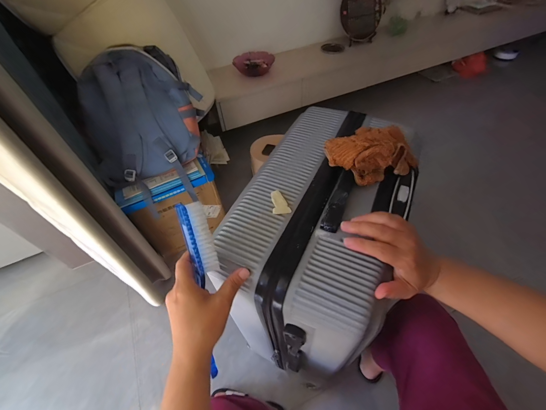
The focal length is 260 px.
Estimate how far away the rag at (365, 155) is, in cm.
44.0
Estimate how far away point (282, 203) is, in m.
0.415
